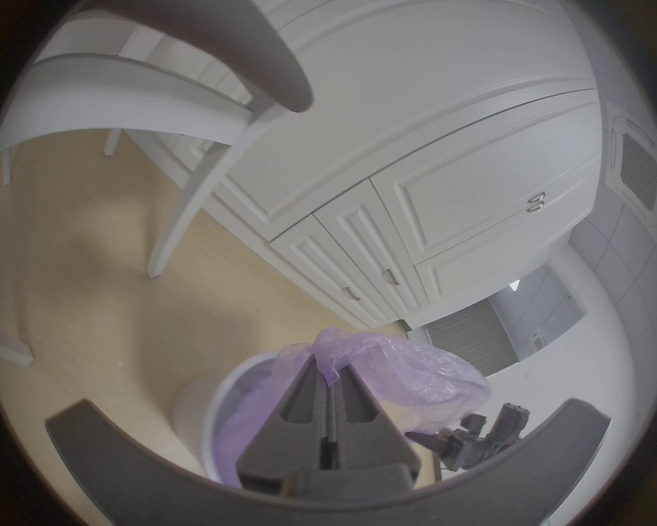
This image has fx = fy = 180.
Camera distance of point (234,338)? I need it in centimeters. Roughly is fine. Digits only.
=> 40
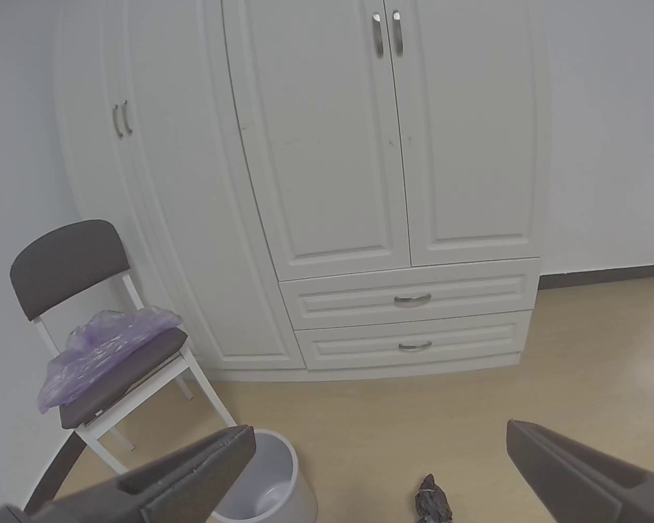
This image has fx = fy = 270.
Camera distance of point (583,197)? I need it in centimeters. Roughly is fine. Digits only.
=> 99
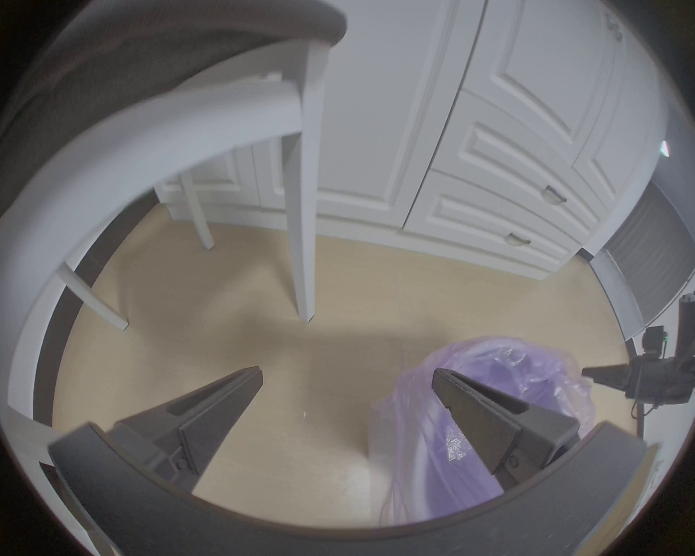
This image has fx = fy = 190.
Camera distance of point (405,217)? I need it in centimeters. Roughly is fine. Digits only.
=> 48
